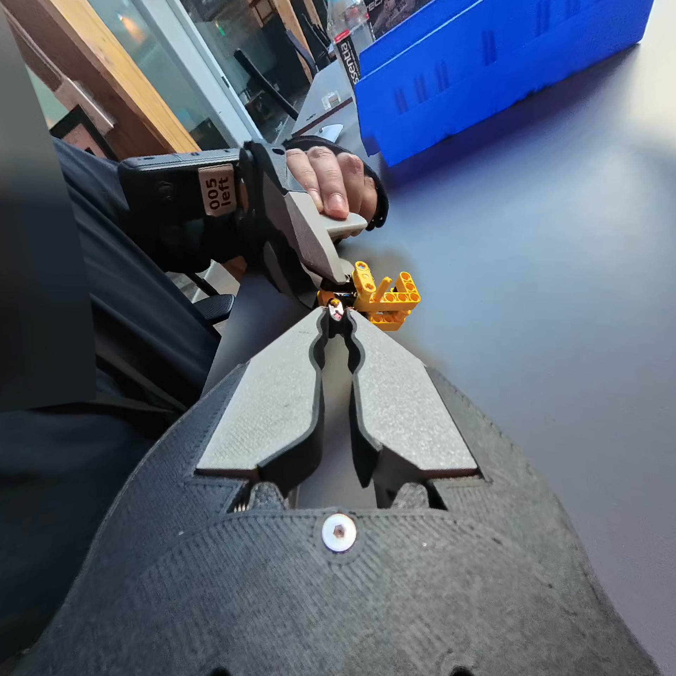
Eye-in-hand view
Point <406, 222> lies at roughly 29 centimeters from the camera.
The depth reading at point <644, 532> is 10 centimeters.
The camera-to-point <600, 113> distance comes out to 25 centimeters.
